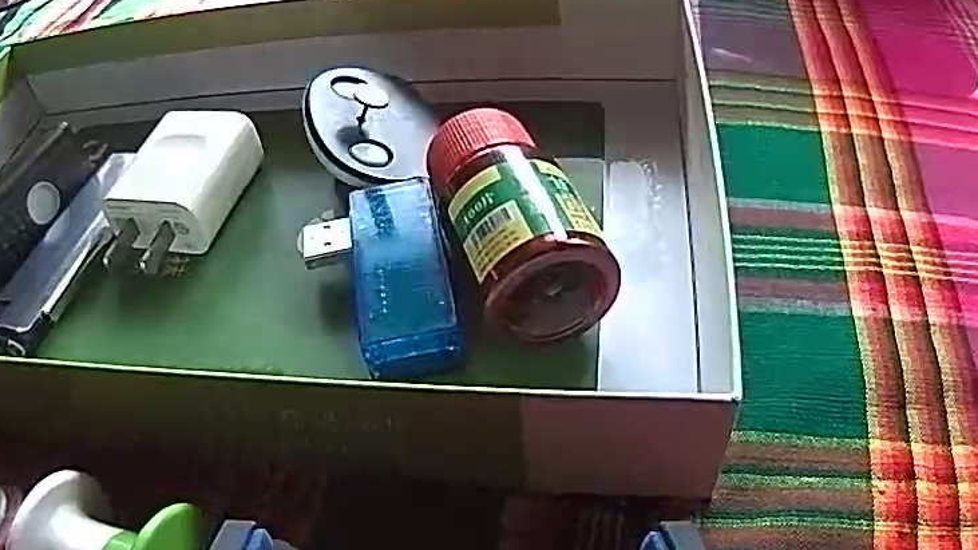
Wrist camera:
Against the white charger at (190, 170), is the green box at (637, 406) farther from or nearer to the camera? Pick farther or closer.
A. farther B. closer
B

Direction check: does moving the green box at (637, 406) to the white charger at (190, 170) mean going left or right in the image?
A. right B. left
B

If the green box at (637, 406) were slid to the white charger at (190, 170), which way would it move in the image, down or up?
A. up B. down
A

